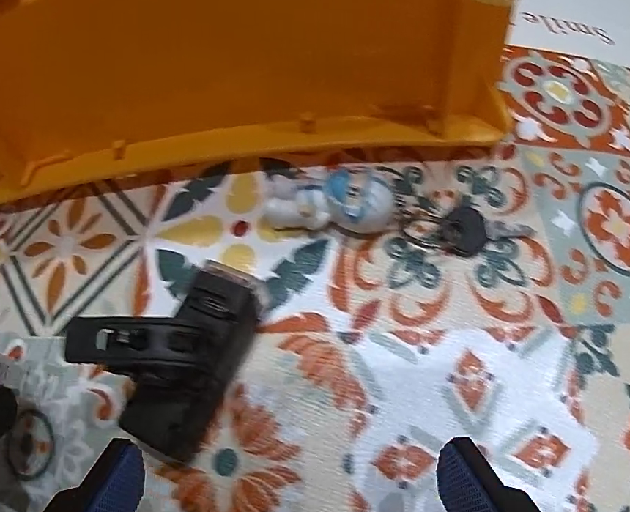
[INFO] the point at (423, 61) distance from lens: 17.5 centimetres
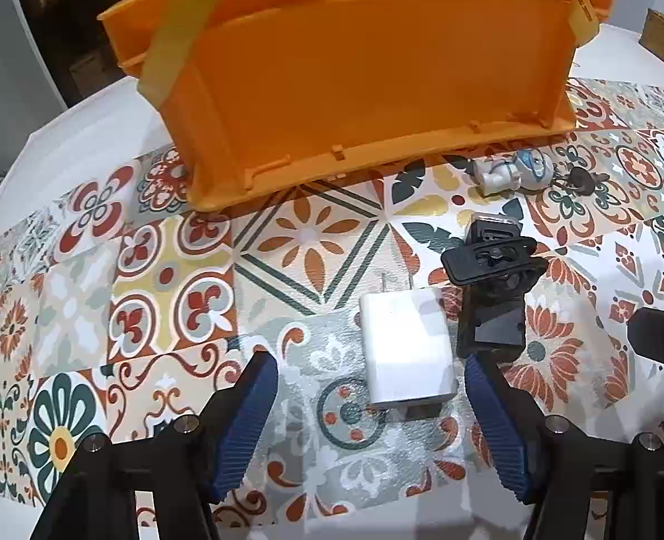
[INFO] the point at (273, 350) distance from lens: 16.1 centimetres
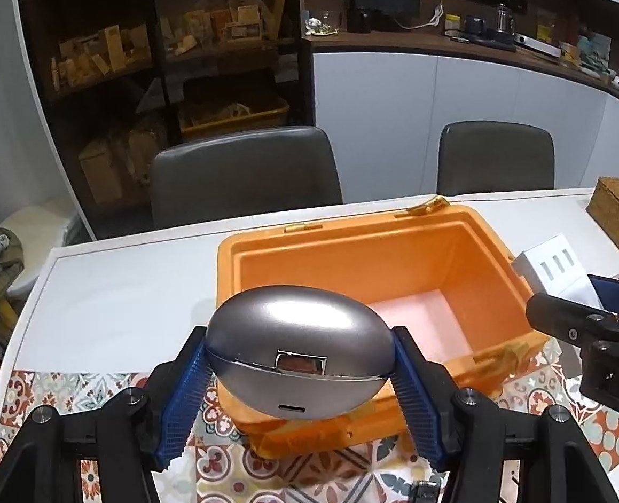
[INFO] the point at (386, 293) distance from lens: 41.5 centimetres
